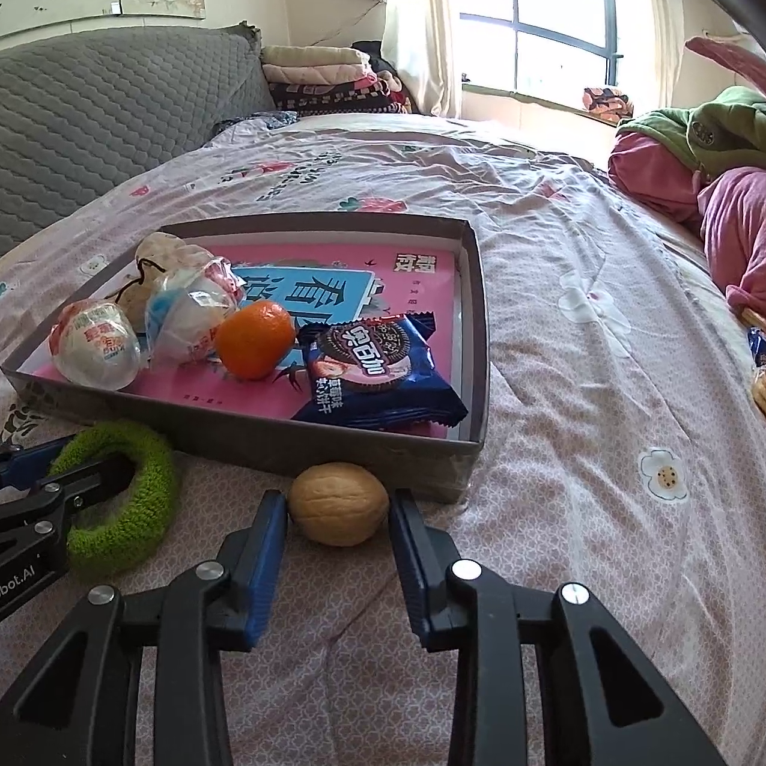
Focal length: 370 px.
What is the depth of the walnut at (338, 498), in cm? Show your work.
Real size ≈ 2.8 cm
Edges: (338, 462), (338, 547)
Size in the image = 547 − 462 = 85 px
Depth = focal length × real size ÷ size in the image = 370 × 2.8 ÷ 85 = 12.2 cm
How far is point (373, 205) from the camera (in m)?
0.37
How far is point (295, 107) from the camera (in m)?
1.37
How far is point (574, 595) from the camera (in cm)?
6.0
